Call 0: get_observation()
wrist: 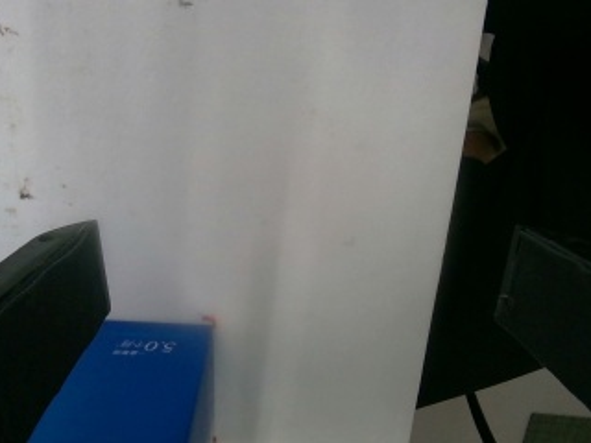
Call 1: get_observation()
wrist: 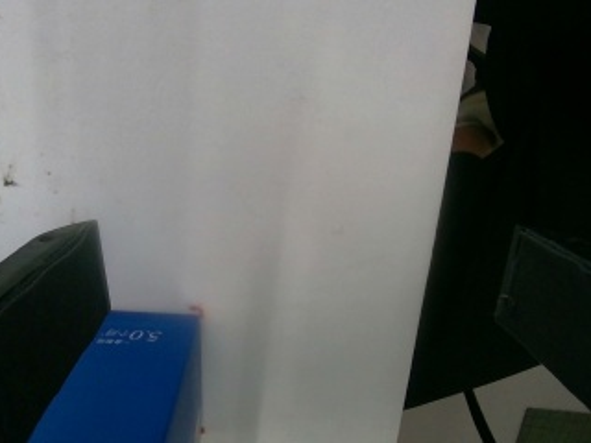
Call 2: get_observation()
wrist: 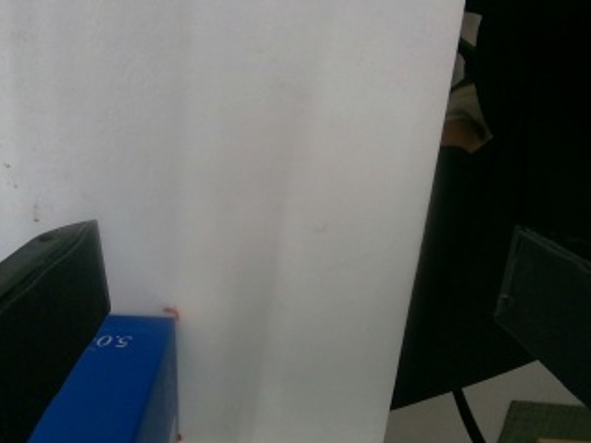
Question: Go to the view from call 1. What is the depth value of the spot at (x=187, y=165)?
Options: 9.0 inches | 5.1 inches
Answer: 9.0 inches

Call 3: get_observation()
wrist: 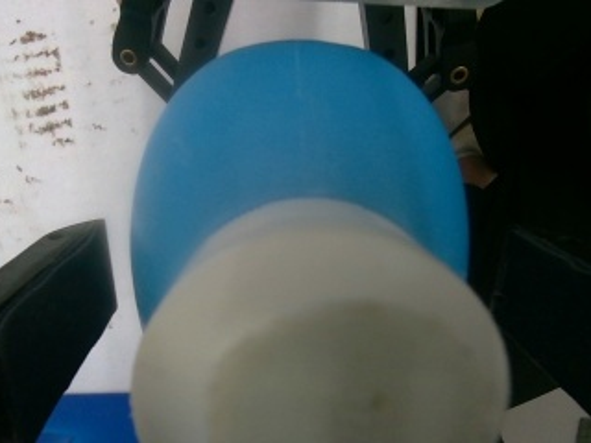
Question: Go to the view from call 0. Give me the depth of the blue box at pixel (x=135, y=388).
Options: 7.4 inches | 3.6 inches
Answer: 7.4 inches

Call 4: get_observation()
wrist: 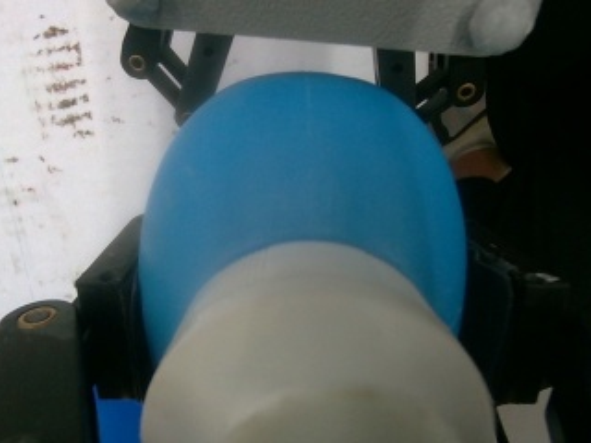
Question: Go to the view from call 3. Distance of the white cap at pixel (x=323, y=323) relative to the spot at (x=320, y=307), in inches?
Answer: 0.1 inches.

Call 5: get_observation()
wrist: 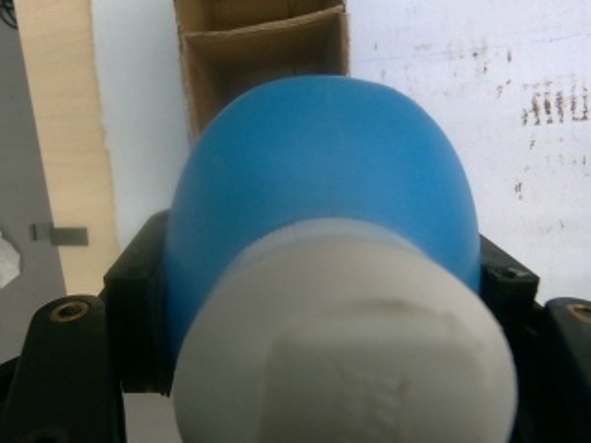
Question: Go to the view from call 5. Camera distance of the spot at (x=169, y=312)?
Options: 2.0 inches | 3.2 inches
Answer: 3.2 inches

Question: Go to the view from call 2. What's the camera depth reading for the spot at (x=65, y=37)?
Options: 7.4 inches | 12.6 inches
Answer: 7.4 inches

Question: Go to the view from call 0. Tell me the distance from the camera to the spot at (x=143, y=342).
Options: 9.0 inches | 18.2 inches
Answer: 9.0 inches

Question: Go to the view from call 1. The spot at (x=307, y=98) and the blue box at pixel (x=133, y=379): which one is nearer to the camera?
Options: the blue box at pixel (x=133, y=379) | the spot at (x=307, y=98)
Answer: the blue box at pixel (x=133, y=379)

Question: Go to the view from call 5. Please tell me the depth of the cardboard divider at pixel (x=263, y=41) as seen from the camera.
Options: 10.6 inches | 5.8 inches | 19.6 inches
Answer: 10.6 inches

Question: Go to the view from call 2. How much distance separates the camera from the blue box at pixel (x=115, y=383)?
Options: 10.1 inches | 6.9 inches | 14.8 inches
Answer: 6.9 inches

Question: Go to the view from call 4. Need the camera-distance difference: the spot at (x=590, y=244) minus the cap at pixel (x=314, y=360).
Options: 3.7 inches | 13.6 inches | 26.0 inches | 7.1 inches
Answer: 13.6 inches

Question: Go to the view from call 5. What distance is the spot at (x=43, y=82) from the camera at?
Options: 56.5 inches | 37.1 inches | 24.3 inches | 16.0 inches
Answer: 16.0 inches

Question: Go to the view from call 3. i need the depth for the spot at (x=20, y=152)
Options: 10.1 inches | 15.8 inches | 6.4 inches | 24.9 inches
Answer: 10.1 inches

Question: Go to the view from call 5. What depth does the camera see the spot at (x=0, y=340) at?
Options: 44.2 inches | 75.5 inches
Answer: 44.2 inches

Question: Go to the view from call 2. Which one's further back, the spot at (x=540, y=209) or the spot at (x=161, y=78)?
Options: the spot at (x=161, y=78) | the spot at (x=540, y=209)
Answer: the spot at (x=540, y=209)

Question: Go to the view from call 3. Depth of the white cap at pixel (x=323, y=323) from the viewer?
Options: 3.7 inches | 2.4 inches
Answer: 2.4 inches

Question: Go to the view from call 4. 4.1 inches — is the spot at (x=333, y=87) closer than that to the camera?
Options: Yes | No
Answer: Yes

